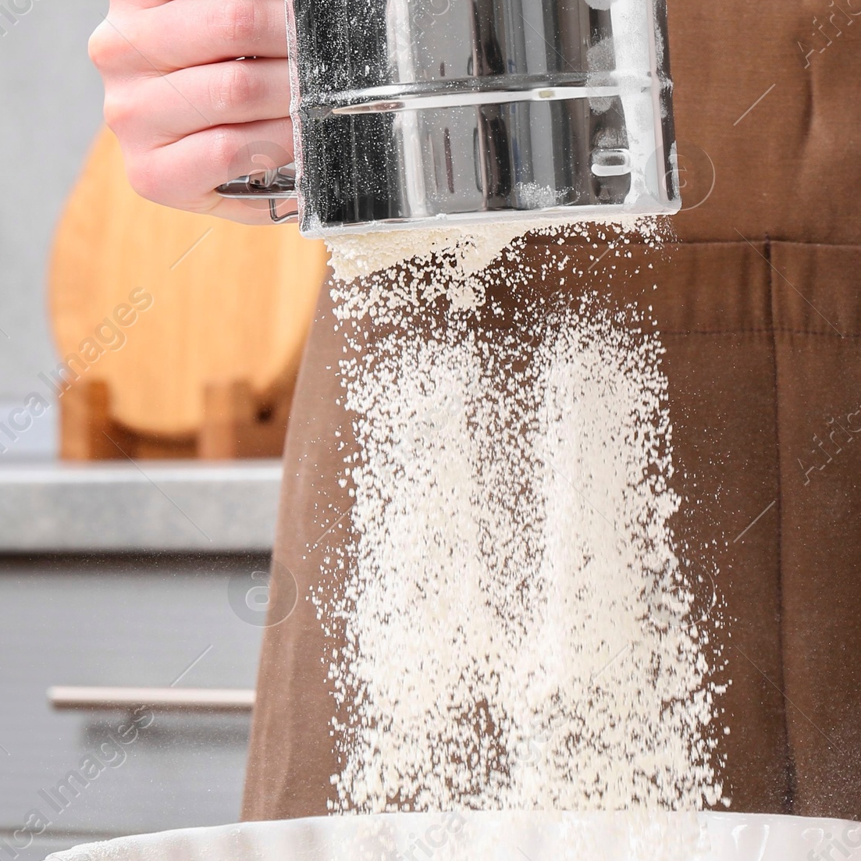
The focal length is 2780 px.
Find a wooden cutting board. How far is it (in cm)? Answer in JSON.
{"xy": [176, 300], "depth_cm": 190.0}
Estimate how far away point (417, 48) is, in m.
0.78
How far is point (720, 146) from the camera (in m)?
1.07
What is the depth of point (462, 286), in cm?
106.0
